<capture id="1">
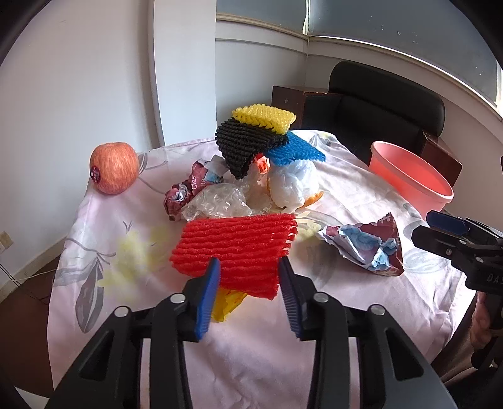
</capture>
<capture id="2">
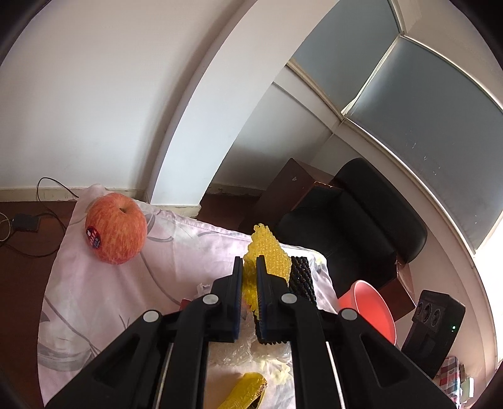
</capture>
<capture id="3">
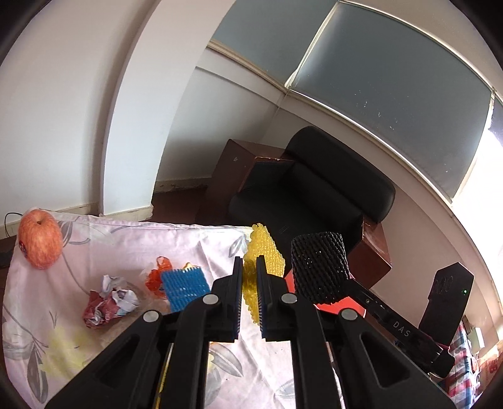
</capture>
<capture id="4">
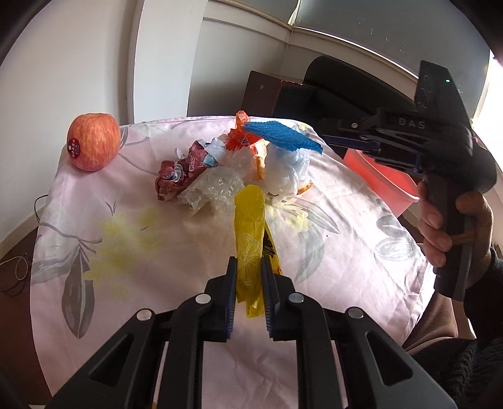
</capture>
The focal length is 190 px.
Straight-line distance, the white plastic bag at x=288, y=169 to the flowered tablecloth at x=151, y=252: 0.156 metres.
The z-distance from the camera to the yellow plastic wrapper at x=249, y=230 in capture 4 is 0.121 metres.
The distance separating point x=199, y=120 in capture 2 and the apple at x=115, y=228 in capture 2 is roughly 0.603 metres.
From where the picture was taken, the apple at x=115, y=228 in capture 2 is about 0.165 metres away.
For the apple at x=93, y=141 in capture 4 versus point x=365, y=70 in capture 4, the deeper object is point x=365, y=70 in capture 4.
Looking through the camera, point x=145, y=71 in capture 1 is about 0.562 metres away.
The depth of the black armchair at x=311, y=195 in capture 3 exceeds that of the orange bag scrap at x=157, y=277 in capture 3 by 0.924 metres.
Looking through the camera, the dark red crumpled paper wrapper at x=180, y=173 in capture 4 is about 0.177 metres away.
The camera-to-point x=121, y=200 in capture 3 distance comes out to 0.768 metres.
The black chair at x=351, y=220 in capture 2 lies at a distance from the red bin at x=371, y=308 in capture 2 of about 0.749 metres.
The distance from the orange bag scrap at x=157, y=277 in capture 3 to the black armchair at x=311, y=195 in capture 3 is 1.065 metres.
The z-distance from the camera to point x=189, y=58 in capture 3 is 0.534 metres.
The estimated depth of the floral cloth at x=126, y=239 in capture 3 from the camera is 0.279 metres.
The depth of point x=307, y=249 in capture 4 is 0.195 metres.
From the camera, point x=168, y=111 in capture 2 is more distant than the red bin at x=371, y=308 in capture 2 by 0.199 metres.
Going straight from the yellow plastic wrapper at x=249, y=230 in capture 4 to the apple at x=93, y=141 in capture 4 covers 0.211 metres.
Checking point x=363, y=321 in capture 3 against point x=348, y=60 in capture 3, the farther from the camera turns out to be point x=348, y=60 in capture 3.
